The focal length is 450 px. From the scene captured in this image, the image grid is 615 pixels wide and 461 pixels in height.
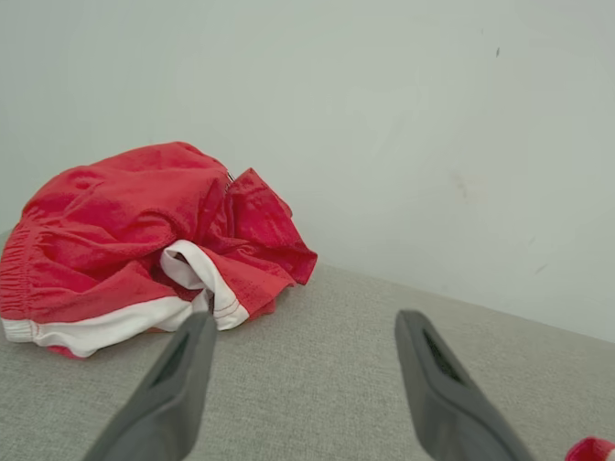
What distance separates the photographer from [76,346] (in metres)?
0.234

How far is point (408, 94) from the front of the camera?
0.598m

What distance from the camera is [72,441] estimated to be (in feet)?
0.654

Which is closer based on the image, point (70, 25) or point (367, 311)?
point (367, 311)

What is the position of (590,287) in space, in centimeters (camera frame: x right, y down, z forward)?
(41.9, 8.5, 66.0)

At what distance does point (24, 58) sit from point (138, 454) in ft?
2.340

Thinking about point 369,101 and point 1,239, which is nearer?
point 1,239

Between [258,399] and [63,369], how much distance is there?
0.111m

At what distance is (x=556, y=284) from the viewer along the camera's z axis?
26.08 inches

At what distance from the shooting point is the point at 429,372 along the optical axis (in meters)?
0.081

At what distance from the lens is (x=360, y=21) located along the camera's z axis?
0.577 m

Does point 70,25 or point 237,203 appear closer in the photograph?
point 237,203

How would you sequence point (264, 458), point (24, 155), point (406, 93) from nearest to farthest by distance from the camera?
point (264, 458) < point (406, 93) < point (24, 155)

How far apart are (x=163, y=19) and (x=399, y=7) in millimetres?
292

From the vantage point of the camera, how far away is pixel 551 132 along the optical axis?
59.8cm

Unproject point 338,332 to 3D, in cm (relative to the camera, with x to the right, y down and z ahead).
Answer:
(2.3, 7.7, 33.1)

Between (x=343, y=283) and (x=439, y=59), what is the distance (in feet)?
1.080

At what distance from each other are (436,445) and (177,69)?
61.9 centimetres

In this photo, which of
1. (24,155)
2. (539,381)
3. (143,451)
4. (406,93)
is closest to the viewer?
(143,451)

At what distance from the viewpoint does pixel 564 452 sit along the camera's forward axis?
0.870 feet

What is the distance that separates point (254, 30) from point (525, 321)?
466mm

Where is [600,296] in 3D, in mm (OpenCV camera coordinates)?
(437, 99, 664)

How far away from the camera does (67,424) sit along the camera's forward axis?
206 mm
